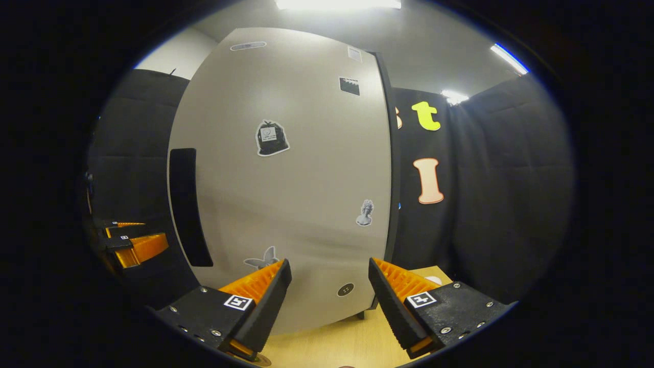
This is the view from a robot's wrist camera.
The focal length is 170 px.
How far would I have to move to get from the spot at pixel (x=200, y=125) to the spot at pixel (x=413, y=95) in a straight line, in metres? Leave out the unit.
1.420
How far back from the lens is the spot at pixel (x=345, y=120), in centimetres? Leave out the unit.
23.1
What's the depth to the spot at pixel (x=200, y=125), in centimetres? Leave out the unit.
12.7
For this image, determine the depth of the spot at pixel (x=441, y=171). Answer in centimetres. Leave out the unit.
84.6
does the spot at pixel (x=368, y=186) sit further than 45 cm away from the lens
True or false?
false
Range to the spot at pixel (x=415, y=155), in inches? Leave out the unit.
35.1
